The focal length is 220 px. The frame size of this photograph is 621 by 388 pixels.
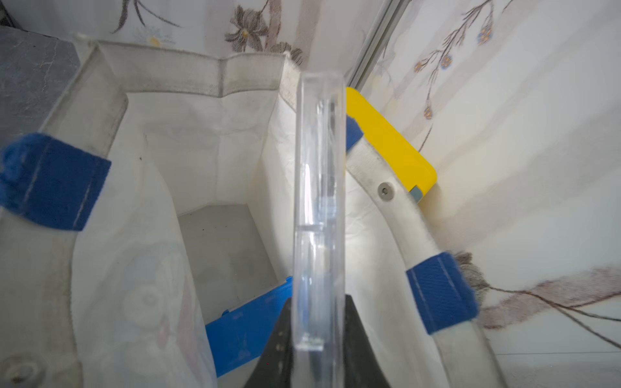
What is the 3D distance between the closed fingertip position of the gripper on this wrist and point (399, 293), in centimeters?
8.7

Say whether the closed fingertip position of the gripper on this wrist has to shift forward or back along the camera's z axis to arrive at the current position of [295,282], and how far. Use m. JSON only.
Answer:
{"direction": "back", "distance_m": 0.018}

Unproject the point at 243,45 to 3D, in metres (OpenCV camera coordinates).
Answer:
(-0.165, -0.309, 0.504)

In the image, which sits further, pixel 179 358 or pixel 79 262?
pixel 179 358

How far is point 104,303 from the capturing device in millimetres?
120

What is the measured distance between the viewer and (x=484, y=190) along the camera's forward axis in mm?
314

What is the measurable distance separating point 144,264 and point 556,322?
0.399m

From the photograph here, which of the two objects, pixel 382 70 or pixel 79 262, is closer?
pixel 79 262

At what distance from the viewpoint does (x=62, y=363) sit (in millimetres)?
92

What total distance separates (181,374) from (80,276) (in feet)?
0.311

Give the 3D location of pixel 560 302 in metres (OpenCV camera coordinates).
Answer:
(0.264, 0.114, 0.235)

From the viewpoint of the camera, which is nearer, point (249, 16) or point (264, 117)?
point (264, 117)

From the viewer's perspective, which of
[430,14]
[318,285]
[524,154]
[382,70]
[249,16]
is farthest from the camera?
[382,70]

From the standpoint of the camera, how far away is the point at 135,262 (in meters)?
0.149

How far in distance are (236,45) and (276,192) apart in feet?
1.354

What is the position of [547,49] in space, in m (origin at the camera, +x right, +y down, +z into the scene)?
(0.283, -0.158, 0.266)

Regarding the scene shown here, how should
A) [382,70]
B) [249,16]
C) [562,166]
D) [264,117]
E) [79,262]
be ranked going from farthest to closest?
1. [382,70]
2. [249,16]
3. [562,166]
4. [264,117]
5. [79,262]

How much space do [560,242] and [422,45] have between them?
386 millimetres

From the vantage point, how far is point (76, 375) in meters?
0.095

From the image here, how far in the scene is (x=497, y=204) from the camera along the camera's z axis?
0.298m

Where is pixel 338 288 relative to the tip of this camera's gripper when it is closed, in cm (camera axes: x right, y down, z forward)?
(0.8, -1.7, -1.7)

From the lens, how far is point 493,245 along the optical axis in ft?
0.972

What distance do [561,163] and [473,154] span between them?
0.096 metres

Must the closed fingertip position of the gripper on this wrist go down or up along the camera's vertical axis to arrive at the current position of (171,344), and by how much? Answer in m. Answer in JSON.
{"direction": "down", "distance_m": 0.051}

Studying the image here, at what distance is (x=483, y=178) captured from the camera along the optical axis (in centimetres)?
31.7

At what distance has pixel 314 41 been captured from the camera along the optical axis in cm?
51.3

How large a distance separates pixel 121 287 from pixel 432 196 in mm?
416
